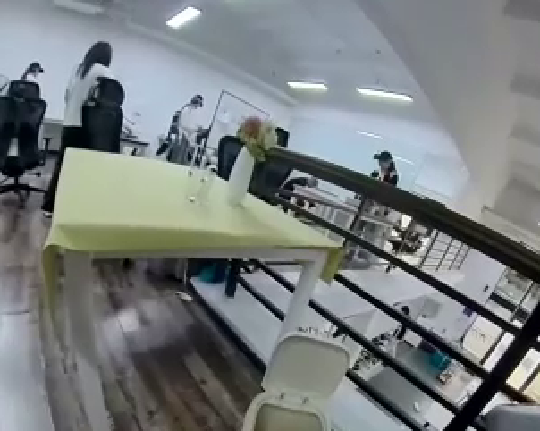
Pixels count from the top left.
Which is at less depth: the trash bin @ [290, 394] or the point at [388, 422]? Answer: The trash bin @ [290, 394]
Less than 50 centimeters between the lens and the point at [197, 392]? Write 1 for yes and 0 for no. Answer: 0
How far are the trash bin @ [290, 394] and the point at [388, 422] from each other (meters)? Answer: 0.68 meters
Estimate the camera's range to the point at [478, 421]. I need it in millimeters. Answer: 533 millimeters
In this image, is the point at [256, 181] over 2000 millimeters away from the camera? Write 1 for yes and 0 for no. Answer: 0
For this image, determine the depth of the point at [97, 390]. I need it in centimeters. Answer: 58 centimeters
